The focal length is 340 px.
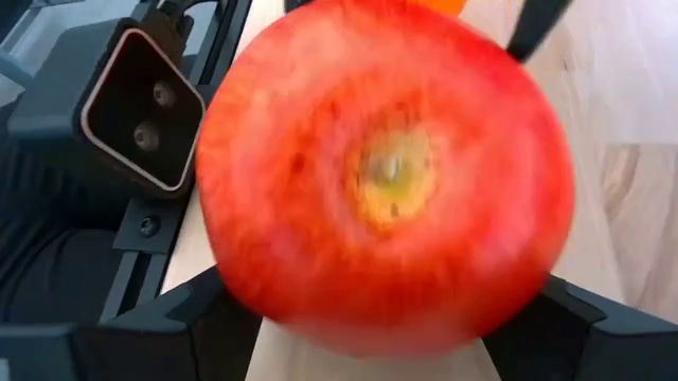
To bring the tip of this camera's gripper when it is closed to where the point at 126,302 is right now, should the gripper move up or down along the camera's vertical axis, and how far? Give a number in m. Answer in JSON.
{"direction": "down", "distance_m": 0.023}

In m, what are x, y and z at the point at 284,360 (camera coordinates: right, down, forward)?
(-0.018, 0.055, 0.113)

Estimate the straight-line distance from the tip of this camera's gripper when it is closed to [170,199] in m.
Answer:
0.09

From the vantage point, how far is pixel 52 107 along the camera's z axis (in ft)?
0.33

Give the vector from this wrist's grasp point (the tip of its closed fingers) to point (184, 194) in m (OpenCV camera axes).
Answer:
(-0.074, -0.018, 0.033)

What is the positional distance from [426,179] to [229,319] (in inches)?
1.97

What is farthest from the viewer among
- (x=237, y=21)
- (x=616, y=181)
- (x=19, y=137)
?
(x=237, y=21)

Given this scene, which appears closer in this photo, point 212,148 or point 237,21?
point 212,148

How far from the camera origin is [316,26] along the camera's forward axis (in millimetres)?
61

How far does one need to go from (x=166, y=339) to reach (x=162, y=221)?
0.325ft

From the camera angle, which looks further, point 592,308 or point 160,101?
point 160,101

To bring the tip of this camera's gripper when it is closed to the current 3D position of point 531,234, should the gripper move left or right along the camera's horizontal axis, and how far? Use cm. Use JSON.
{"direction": "right", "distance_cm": 2.2}

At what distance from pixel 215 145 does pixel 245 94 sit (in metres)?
0.01

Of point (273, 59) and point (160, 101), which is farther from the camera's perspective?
point (160, 101)

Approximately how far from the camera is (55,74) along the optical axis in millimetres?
108

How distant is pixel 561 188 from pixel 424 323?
0.112 feet

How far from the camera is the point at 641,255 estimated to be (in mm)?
111

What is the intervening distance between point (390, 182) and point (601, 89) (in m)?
0.14

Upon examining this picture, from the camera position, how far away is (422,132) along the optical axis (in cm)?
6.0

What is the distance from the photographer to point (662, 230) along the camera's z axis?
11.3cm

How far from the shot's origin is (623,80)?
14.1 centimetres

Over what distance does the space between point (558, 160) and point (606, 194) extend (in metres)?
0.08

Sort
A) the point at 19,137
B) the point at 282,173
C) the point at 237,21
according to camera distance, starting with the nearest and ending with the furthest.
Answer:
the point at 282,173, the point at 19,137, the point at 237,21

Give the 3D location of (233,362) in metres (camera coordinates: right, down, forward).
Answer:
(-0.023, 0.038, 0.076)

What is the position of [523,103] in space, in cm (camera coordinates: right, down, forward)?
(3.3, -1.6, 6.0)

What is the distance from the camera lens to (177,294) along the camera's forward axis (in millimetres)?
68

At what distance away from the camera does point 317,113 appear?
0.06 metres
